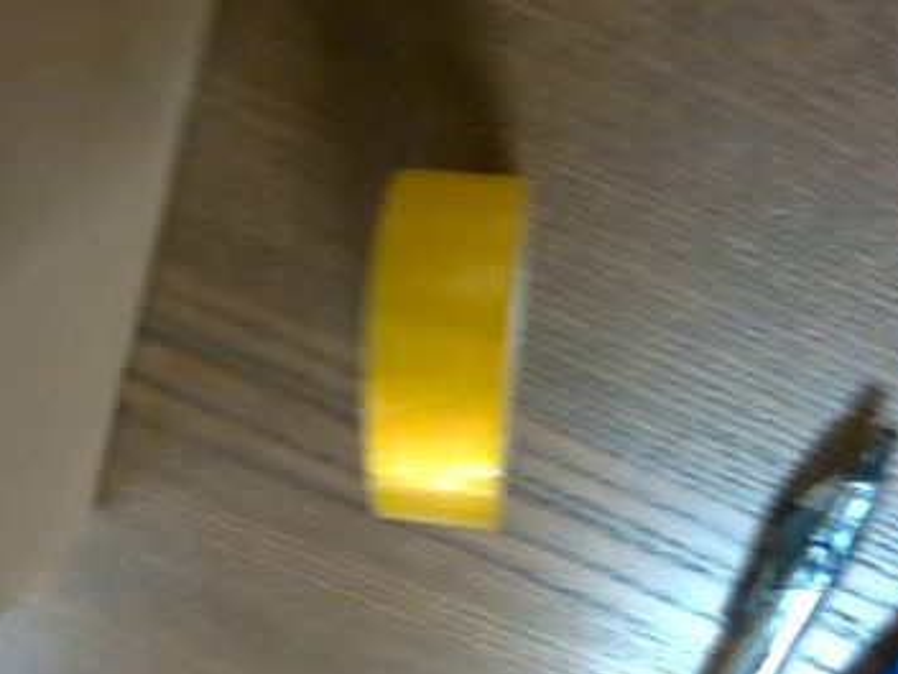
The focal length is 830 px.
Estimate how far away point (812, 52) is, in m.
0.130
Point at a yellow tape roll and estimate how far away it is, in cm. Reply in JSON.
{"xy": [450, 246], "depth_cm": 11.3}
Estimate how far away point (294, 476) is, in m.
0.184
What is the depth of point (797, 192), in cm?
14.0
